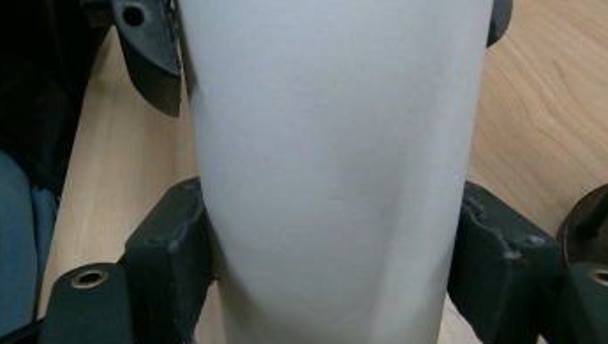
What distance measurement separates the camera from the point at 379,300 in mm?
70

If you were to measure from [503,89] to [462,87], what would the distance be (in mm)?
234

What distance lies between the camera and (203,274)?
7.8cm

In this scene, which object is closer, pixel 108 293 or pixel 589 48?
pixel 108 293

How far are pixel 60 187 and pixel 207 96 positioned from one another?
24.8 cm

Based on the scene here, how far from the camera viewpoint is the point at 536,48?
288mm

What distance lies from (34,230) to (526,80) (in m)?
0.335

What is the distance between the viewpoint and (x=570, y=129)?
235 millimetres

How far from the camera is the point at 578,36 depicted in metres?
0.291

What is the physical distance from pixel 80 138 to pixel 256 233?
0.903 ft

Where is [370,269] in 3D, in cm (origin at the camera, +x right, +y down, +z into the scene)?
(1.2, 1.7, 6.7)

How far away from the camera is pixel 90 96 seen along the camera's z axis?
1.055 ft

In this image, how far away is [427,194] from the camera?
0.215 ft

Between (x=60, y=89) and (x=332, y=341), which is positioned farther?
(x=60, y=89)

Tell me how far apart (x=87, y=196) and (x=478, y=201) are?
245 millimetres

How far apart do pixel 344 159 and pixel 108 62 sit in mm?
362

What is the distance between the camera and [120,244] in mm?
219

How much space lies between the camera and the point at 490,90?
0.265 m

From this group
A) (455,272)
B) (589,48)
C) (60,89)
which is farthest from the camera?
(60,89)

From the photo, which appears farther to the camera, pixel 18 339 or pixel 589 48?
pixel 589 48

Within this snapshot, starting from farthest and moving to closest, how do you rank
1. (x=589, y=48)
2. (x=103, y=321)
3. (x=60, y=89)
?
(x=60, y=89) → (x=589, y=48) → (x=103, y=321)

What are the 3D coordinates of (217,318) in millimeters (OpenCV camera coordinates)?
(-43, 72, 185)

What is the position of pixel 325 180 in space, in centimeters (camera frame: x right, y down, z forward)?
(0.3, 0.1, 6.1)
